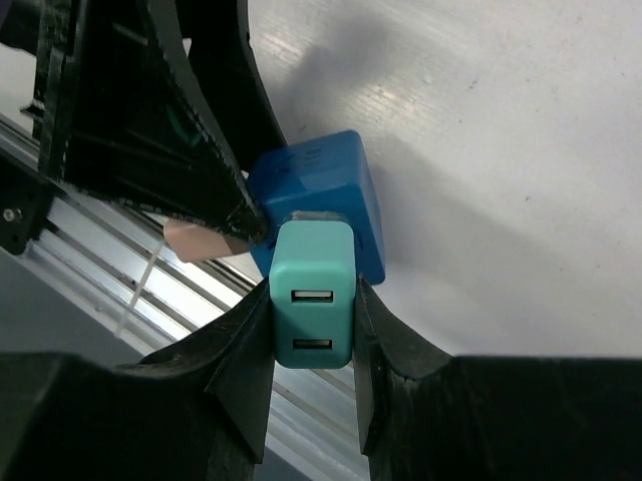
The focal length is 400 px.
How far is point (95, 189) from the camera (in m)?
0.152
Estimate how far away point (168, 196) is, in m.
0.162
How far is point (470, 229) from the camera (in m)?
0.239
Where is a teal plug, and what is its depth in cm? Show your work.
Position in the image: (313, 271)
Endpoints: (270, 294), (354, 294)
Apparent size = 354 - 270 = 84 px
True size ~ 2.5 cm
Depth = focal length * true size / apparent size = 400 * 2.5 / 84 = 11.9 cm
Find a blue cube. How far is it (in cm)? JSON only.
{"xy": [319, 174], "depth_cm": 17.9}
